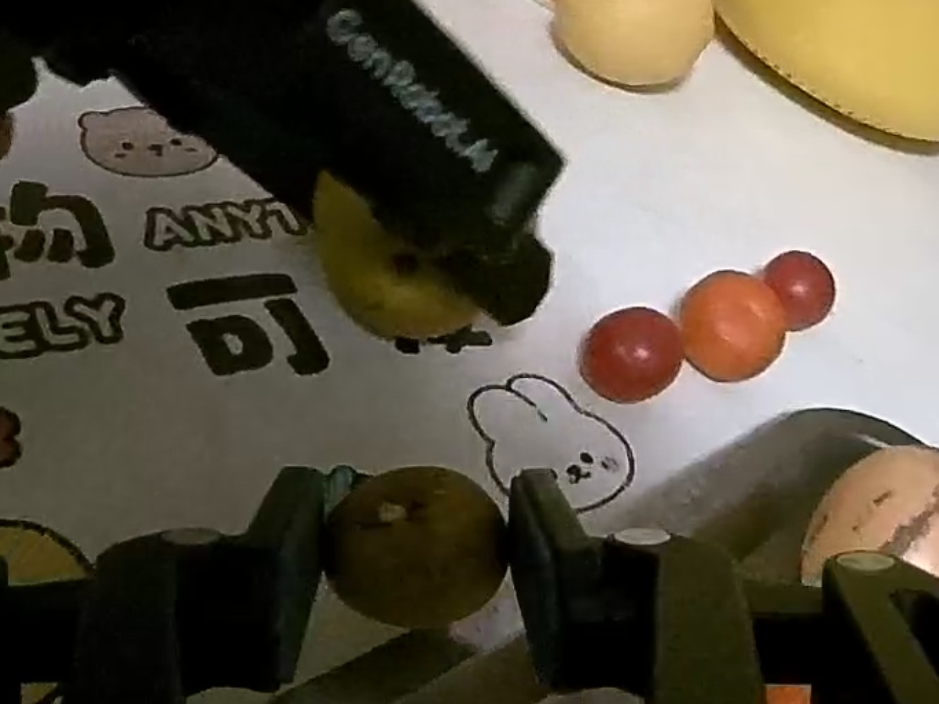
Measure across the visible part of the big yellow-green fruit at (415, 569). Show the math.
True size ~ 2.2 cm
Edge pixels: (415, 468), (415, 627)
Size in pixels = 627 - 468 = 159 px
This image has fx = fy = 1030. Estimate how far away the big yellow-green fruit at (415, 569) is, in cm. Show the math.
Depth = focal length * true size / size in pixels = 1030 * 2.2 / 159 = 14.3 cm
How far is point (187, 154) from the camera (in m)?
0.275
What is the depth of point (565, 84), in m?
0.383
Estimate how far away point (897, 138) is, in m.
0.457
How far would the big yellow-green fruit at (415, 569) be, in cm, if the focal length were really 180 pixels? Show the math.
Depth = focal length * true size / size in pixels = 180 * 2.2 / 159 = 2.5 cm
